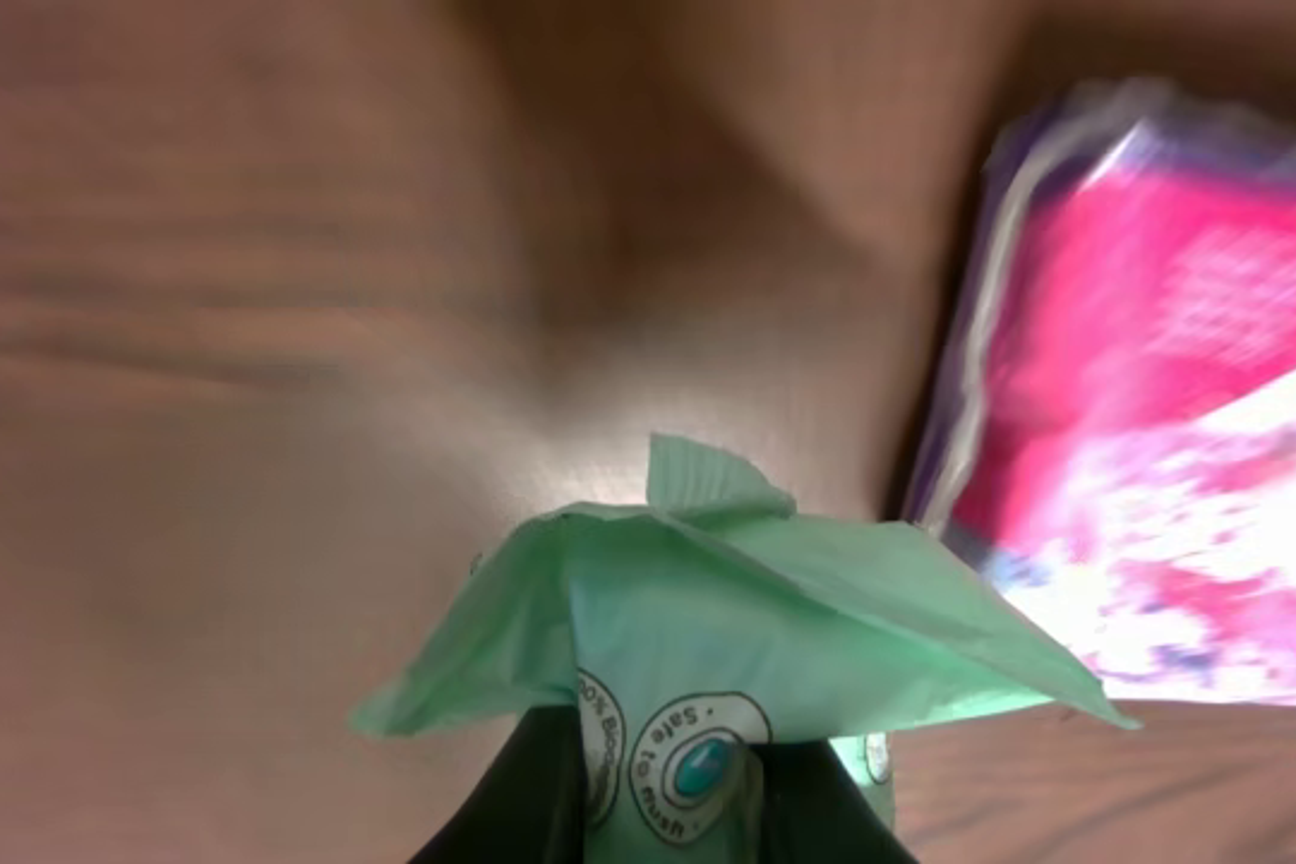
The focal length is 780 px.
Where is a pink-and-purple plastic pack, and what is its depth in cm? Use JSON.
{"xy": [1165, 476], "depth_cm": 15.3}
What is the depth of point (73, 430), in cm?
18.9
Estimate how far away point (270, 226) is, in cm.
17.4
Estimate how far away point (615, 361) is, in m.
0.19
